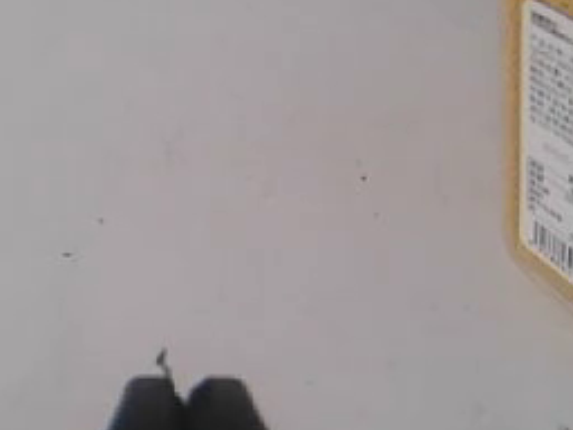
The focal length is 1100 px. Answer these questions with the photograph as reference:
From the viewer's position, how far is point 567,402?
0.889ft

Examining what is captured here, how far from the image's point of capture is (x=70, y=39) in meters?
0.40

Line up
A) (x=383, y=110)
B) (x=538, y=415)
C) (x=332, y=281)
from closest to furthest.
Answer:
(x=538, y=415) → (x=332, y=281) → (x=383, y=110)

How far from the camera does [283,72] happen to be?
372 millimetres

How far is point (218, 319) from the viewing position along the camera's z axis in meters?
0.30

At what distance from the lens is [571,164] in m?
0.25

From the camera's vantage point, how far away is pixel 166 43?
39.4cm

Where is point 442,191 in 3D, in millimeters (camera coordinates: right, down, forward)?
(44, -7, 324)

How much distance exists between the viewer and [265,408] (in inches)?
10.98

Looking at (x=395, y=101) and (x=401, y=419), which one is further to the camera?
(x=395, y=101)

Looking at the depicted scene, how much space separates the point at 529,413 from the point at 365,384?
0.127 ft

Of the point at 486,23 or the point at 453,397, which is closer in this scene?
the point at 453,397

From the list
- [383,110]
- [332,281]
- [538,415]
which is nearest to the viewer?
[538,415]

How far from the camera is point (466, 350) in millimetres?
284

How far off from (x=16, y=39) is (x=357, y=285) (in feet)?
0.60

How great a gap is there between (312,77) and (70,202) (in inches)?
3.59

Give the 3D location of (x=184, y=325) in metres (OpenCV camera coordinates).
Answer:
(-0.028, 0.030, 0.301)

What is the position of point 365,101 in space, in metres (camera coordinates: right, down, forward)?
(0.025, -0.036, 0.356)

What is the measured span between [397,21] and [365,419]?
0.16 metres

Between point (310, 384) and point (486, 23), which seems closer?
point (310, 384)

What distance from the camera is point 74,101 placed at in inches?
14.86

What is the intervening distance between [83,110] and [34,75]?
3.2 centimetres

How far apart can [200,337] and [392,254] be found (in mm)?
58
